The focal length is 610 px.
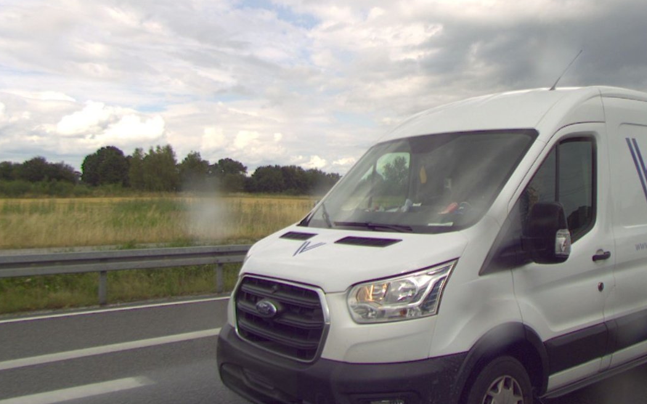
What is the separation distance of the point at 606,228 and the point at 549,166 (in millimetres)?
703

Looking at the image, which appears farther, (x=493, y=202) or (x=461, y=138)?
(x=461, y=138)

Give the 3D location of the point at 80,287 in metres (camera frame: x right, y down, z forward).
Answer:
(-4.45, 1.52, 11.60)

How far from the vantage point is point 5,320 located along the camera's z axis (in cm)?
807

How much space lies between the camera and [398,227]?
407cm

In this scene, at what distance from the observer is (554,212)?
3.63m

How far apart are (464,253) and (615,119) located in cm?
181

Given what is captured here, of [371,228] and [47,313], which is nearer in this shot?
[371,228]

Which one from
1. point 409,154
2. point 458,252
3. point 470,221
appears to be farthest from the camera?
point 409,154

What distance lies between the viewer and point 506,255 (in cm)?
350

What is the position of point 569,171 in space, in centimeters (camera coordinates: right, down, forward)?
(186, -22, 452)

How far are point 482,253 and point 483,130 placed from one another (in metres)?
1.37

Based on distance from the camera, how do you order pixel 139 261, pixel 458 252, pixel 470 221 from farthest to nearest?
1. pixel 139 261
2. pixel 470 221
3. pixel 458 252

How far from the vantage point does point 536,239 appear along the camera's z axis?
3612 mm

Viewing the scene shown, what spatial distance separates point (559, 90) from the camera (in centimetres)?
456

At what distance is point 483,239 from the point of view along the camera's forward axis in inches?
137

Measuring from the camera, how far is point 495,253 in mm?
3470

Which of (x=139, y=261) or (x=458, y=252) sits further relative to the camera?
(x=139, y=261)

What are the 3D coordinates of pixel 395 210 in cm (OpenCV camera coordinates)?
(56, 6, 465)

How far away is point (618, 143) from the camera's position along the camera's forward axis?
431 centimetres

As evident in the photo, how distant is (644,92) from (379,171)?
218 cm

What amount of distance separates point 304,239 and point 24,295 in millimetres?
6685

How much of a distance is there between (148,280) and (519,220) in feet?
27.3
